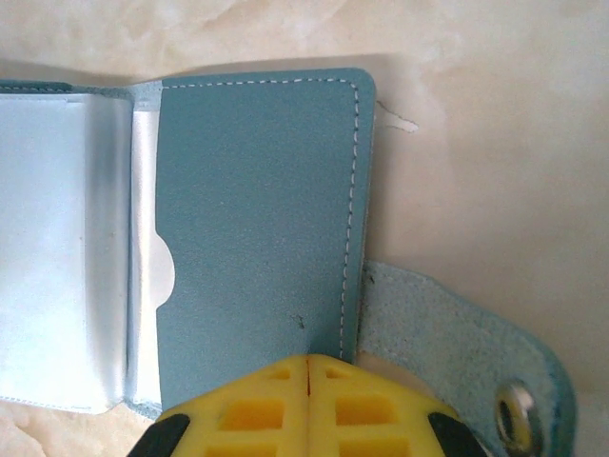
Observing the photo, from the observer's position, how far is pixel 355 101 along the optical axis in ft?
0.265

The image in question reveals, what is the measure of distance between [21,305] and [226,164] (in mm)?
80

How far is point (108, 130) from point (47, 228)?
3.4 centimetres

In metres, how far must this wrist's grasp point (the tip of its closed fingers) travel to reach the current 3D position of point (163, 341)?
0.045

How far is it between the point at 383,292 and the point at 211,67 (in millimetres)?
76

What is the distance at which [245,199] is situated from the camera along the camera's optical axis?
0.093 meters

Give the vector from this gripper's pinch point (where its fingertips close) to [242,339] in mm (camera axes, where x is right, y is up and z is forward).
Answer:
(-17, 7, 5)

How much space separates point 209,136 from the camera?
0.312 feet

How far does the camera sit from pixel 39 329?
0.113 metres

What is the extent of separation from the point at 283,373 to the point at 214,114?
0.211 ft

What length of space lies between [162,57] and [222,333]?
83mm

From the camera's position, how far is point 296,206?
0.088 meters

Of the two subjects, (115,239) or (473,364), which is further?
(115,239)

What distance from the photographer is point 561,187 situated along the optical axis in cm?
7.1

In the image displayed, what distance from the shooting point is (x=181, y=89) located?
98 mm

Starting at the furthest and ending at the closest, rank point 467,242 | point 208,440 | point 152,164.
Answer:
point 152,164, point 467,242, point 208,440

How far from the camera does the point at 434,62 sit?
0.259 feet

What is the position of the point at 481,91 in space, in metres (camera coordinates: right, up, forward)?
(0.036, 0.029, 0.076)

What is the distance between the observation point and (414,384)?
0.084m

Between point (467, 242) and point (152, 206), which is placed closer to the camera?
point (467, 242)

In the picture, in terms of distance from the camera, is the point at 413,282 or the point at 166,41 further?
the point at 166,41

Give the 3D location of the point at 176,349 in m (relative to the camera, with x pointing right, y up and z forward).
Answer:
(-0.037, -0.034, 0.107)

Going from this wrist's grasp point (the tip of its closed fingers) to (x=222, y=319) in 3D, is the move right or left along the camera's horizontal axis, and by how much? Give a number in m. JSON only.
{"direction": "left", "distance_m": 0.023}

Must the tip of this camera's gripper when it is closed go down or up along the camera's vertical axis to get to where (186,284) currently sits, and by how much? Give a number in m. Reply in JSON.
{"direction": "up", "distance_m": 0.021}

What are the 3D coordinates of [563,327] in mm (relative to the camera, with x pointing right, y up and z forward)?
(51, -18, 72)

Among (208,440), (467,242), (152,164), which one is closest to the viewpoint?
(208,440)

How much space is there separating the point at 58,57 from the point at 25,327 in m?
0.093
